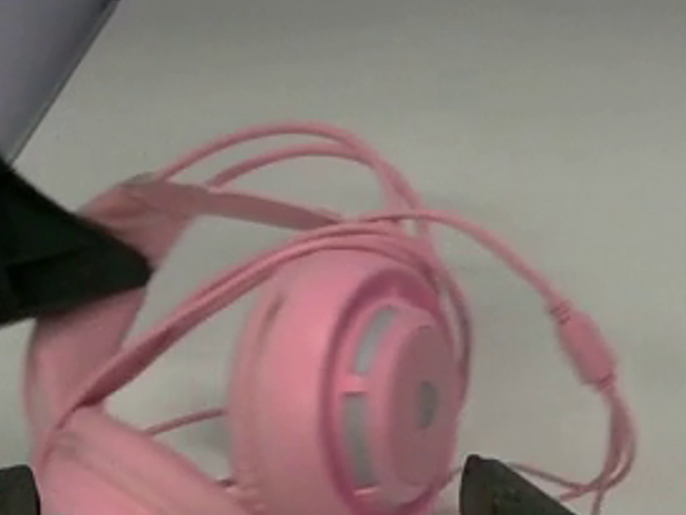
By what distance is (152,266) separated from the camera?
458 mm

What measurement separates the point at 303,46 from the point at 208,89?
8.0cm

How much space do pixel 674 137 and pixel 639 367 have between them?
14.5cm

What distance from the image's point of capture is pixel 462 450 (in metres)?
0.493

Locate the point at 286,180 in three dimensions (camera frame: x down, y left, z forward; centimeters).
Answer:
(-5.0, 3.8, 66.8)

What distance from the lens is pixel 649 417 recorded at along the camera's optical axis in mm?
465

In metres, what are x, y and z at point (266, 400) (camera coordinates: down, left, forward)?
(0.043, 0.023, 0.300)

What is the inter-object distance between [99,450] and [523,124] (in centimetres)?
37.1

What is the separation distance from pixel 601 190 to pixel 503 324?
0.311 ft

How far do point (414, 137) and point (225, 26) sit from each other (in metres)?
0.243

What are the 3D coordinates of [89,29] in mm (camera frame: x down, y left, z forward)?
(-214, 240, 952)

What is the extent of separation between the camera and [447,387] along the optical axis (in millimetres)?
339

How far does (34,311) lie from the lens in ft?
1.334

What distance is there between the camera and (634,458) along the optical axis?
0.455 m

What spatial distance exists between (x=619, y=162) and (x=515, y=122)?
0.076 m

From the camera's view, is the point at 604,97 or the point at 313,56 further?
the point at 313,56

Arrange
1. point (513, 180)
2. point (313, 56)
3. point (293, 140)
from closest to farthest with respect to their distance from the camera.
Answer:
point (513, 180)
point (293, 140)
point (313, 56)

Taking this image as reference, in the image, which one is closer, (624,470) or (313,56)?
(624,470)

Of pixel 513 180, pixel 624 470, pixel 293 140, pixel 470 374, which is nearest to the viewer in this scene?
pixel 624 470

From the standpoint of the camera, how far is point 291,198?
0.655 meters

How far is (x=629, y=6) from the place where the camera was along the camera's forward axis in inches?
24.96

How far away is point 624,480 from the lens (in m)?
0.450
